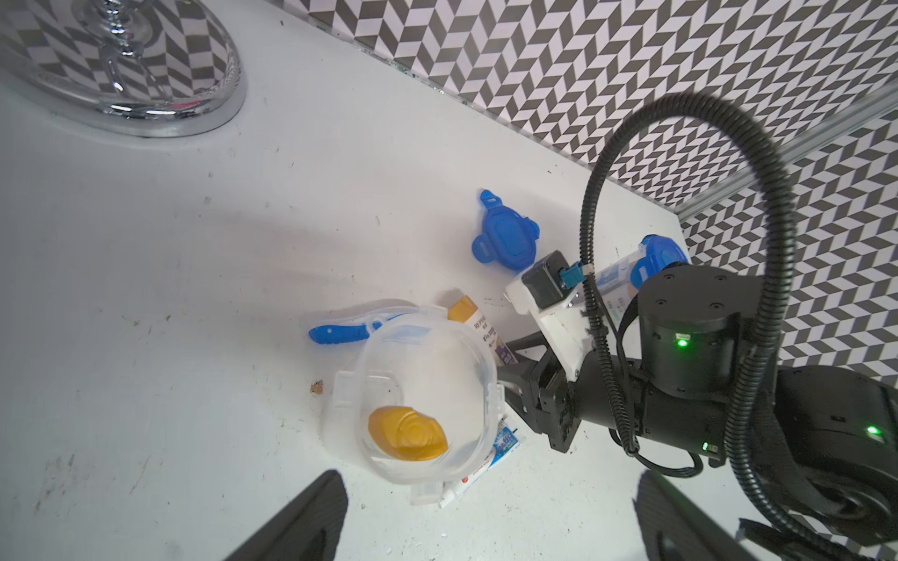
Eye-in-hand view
With respect to the gripper, is the lid @ 506,242 located on the left or on the right?
=> Right.
Given the gripper's current pointing direction, how far ahead of the fingertips is the lid @ 506,242? A rough figure will do.
=> 13 inches.
